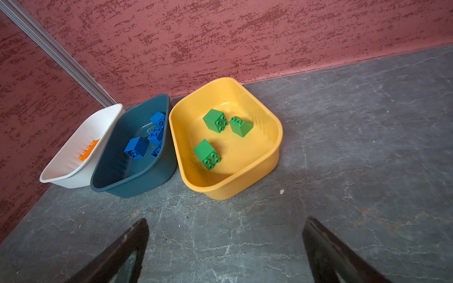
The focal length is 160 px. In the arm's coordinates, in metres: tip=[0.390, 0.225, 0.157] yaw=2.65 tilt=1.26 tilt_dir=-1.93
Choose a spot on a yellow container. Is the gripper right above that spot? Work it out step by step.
Yellow container: pixel (249, 154)
Spot straight below the gripper: (268, 265)
Offset right in the picture ≈ -0.003 m
Offset up in the picture ≈ 0.150 m
Picture right, in the arm's axes = (cos(yaw), sin(yaw)) = (cos(2.65), sin(2.65)) = (-0.882, 0.472)
Picture up, in the arm's axes = (-sin(yaw), cos(yaw)) = (-0.472, -0.882)
Move = offset right · picture right + offset up · picture up = -0.003 · (-0.882, 0.472) + 0.150 · (-0.472, -0.882) = (-0.068, -0.134) m
Target = tip + move = (0.390, 0.225) + (-0.068, -0.134) = (0.322, 0.091) m
Length of the move = √((-0.068)² + (-0.134)²) = 0.150 m
Lined up (within 0.02 m)? 0.150 ≥ 0.02, so no
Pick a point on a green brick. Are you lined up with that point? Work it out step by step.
Green brick: pixel (205, 151)
Spot straight below the gripper: (268, 265)
Offset right in the picture ≈ -0.076 m
Offset up in the picture ≈ 0.154 m
Picture right, in the arm's axes = (cos(yaw), sin(yaw)) = (cos(2.65), sin(2.65)) = (-0.882, 0.472)
Picture up, in the arm's axes = (-sin(yaw), cos(yaw)) = (-0.472, -0.882)
Move = offset right · picture right + offset up · picture up = -0.076 · (-0.882, 0.472) + 0.154 · (-0.472, -0.882) = (-0.006, -0.172) m
Target = tip + move = (0.390, 0.225) + (-0.006, -0.172) = (0.384, 0.053) m
Length of the move = √((-0.006)² + (-0.172)²) = 0.172 m
Lined up (within 0.02 m)? 0.172 ≥ 0.02, so no
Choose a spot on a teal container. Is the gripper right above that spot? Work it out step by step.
Teal container: pixel (114, 173)
Spot straight below the gripper: (268, 265)
Offset right in the picture ≈ -0.302 m
Offset up in the picture ≈ 0.165 m
Picture right, in the arm's axes = (cos(yaw), sin(yaw)) = (cos(2.65), sin(2.65)) = (-0.882, 0.472)
Picture up, in the arm's axes = (-sin(yaw), cos(yaw)) = (-0.472, -0.882)
Move = offset right · picture right + offset up · picture up = -0.302 · (-0.882, 0.472) + 0.165 · (-0.472, -0.882) = (0.188, -0.288) m
Target = tip + move = (0.390, 0.225) + (0.188, -0.288) = (0.578, -0.063) m
Length of the move = √(0.188² + (-0.288)²) = 0.344 m
Lined up (within 0.02 m)? 0.344 ≥ 0.02, so no
